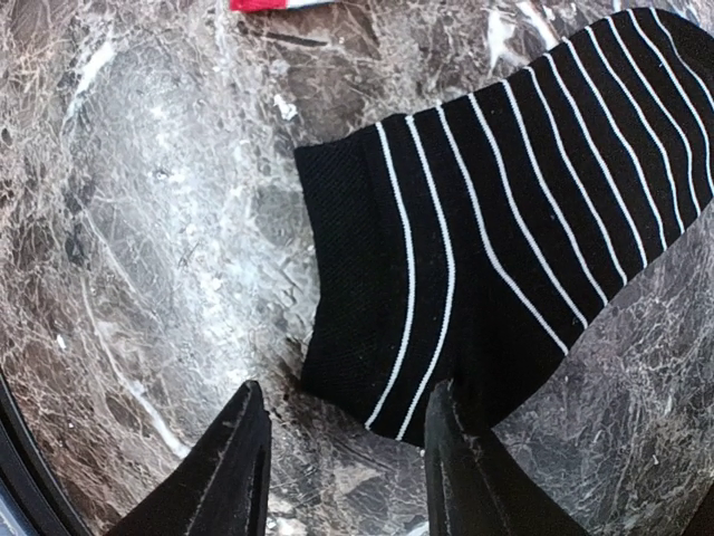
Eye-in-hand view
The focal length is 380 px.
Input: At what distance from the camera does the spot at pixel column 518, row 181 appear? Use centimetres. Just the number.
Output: 9.5
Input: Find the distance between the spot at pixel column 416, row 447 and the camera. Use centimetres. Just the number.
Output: 11.1
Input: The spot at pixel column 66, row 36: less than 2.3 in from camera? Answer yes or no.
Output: no
